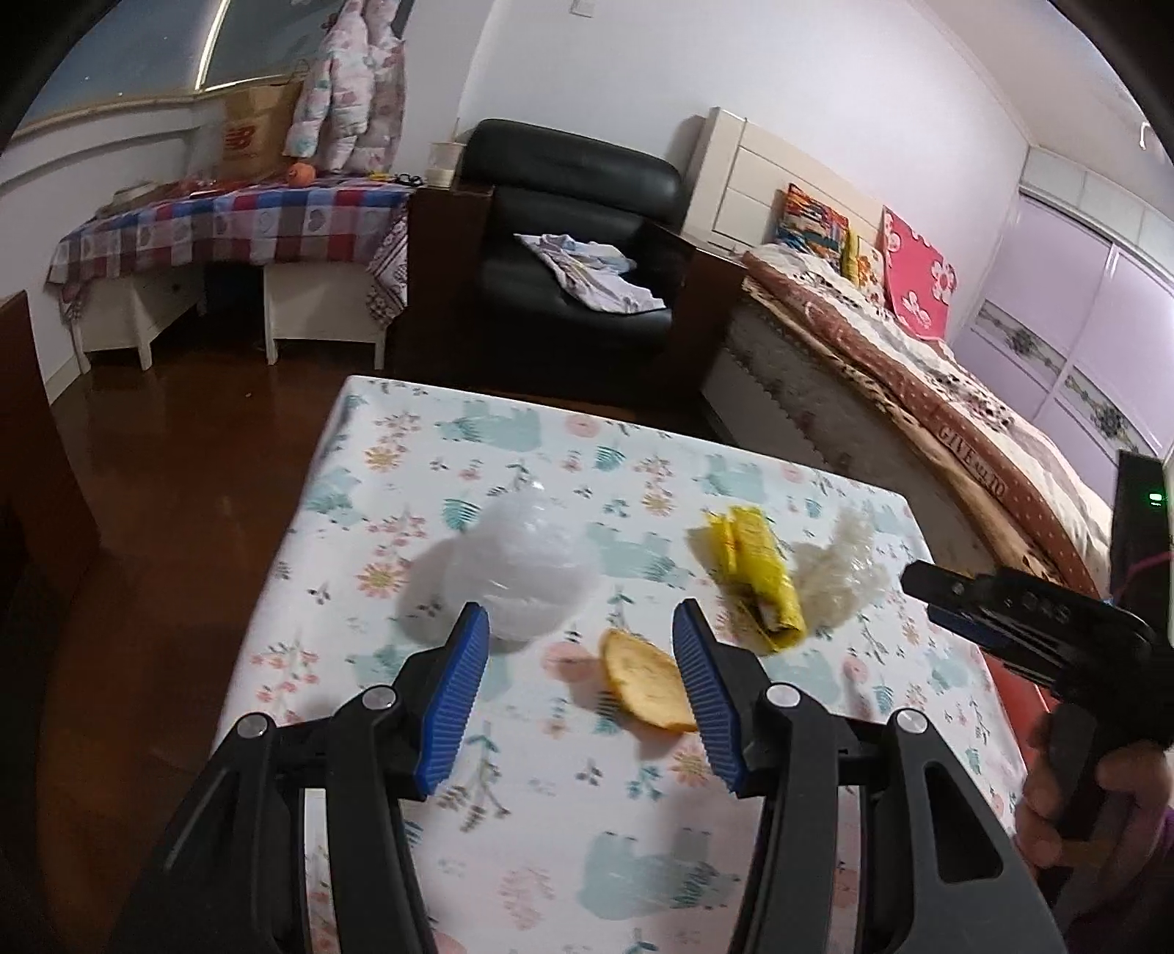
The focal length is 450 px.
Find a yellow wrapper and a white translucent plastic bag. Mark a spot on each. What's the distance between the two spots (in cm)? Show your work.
Yellow wrapper: pixel (748, 558), depth: about 25.2 cm
White translucent plastic bag: pixel (532, 568), depth: about 17.3 cm
Offset across the image: about 11.6 cm
Depth offset = 25.2 - 17.3 = 7.9 cm
Total distance = sqrt(offset across the image^2 + depth offset^2) = sqrt(11.6^2 + 7.9^2) = 14.0 cm
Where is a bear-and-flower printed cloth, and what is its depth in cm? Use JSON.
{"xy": [577, 829], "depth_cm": 13.7}
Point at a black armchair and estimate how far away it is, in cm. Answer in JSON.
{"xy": [552, 180], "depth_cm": 126.3}
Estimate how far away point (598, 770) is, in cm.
15.8
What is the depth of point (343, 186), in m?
0.83
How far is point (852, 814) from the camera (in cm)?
15.7
